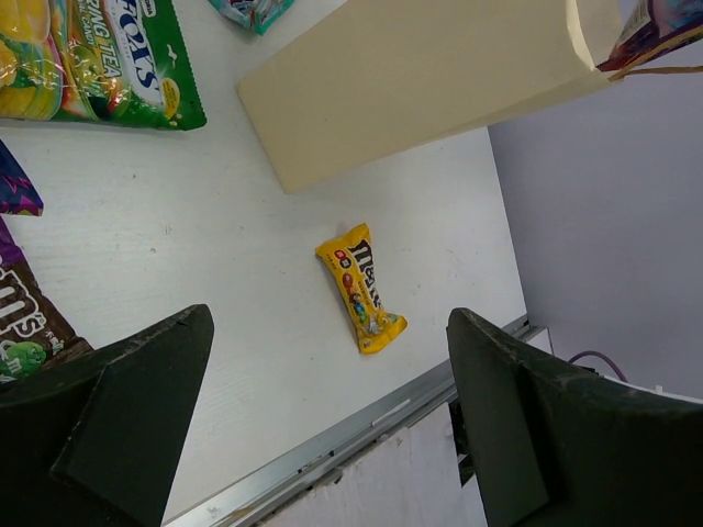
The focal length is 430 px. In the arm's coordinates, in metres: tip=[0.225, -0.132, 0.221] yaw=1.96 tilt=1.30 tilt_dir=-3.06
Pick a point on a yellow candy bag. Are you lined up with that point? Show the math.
Yellow candy bag: pixel (347, 257)
Where the gripper would land if it went straight down: (110, 351)
Error right in the image ≈ 0.200 m
Error up in the image ≈ 0.105 m
Image right, in the arm's axes = (cos(yaw), sin(yaw)) = (cos(1.96), sin(1.96)) = (-0.379, 0.925)
Image up, in the arm's axes = (-sin(yaw), cos(yaw)) = (-0.925, -0.379)
Move = error right × image right + error up × image up = 0.200 × (-0.379, 0.925) + 0.105 × (-0.925, -0.379) = (-0.173, 0.145) m
Goal = tip + move = (0.225, -0.132) + (-0.173, 0.145) = (0.052, 0.013) m
Length of the move = √((-0.173)² + 0.145²) = 0.226 m
Lined up (within 0.02 m)? 0.226 ≥ 0.02, so no
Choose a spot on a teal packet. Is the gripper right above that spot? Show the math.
Teal packet: pixel (261, 17)
Where the gripper would land if it went straight down: (110, 351)
Error right in the image ≈ 0.075 m
Error up in the image ≈ 0.311 m
Image right, in the arm's axes = (cos(yaw), sin(yaw)) = (cos(1.96), sin(1.96)) = (-0.379, 0.925)
Image up, in the arm's axes = (-sin(yaw), cos(yaw)) = (-0.925, -0.379)
Move = error right × image right + error up × image up = 0.075 × (-0.379, 0.925) + 0.311 × (-0.925, -0.379) = (-0.316, -0.048) m
Goal = tip + move = (0.225, -0.132) + (-0.316, -0.048) = (-0.091, -0.180) m
Length of the move = √((-0.316)² + (-0.048)²) = 0.320 m
Lined up (within 0.02 m)? 0.320 ≥ 0.02, so no
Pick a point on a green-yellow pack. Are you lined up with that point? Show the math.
Green-yellow pack: pixel (99, 60)
Where the gripper would land if it went straight down: (110, 351)
Error right in the image ≈ -0.046 m
Error up in the image ≈ 0.182 m
Image right, in the arm's axes = (cos(yaw), sin(yaw)) = (cos(1.96), sin(1.96)) = (-0.379, 0.925)
Image up, in the arm's axes = (-sin(yaw), cos(yaw)) = (-0.925, -0.379)
Move = error right × image right + error up × image up = -0.046 × (-0.379, 0.925) + 0.182 × (-0.925, -0.379) = (-0.151, -0.112) m
Goal = tip + move = (0.225, -0.132) + (-0.151, -0.112) = (0.074, -0.244) m
Length of the move = √((-0.151)² + (-0.112)²) = 0.188 m
Lined up (within 0.02 m)? 0.188 ≥ 0.02, so no
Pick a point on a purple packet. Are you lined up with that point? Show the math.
Purple packet: pixel (20, 198)
Where the gripper would land if it went straight down: (110, 351)
Error right in the image ≈ -0.072 m
Error up in the image ≈ 0.073 m
Image right, in the arm's axes = (cos(yaw), sin(yaw)) = (cos(1.96), sin(1.96)) = (-0.379, 0.925)
Image up, in the arm's axes = (-sin(yaw), cos(yaw)) = (-0.925, -0.379)
Move = error right × image right + error up × image up = -0.072 × (-0.379, 0.925) + 0.073 × (-0.925, -0.379) = (-0.040, -0.094) m
Goal = tip + move = (0.225, -0.132) + (-0.040, -0.094) = (0.185, -0.226) m
Length of the move = √((-0.040)² + (-0.094)²) = 0.102 m
Lined up (within 0.02 m)? 0.102 ≥ 0.02, so no
